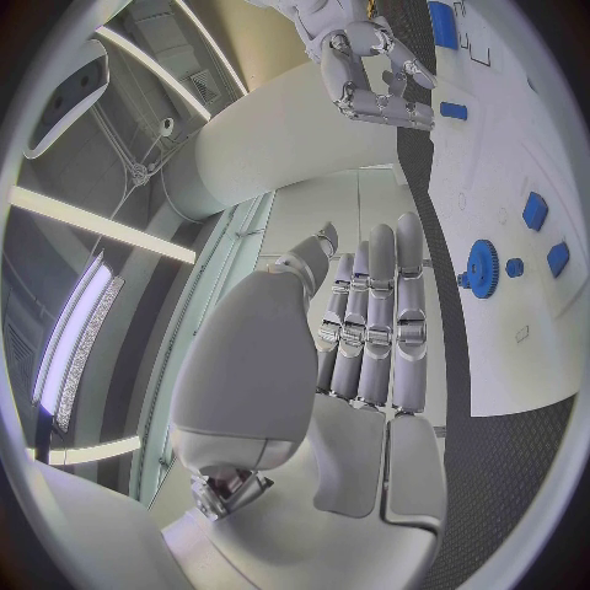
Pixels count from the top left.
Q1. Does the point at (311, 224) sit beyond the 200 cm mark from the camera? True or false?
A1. False.

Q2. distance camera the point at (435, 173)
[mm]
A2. 244

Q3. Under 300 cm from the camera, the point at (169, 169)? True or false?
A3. True.

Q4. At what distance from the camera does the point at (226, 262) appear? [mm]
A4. 2015

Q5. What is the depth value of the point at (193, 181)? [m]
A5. 1.313

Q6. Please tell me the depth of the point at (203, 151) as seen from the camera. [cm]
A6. 114.4

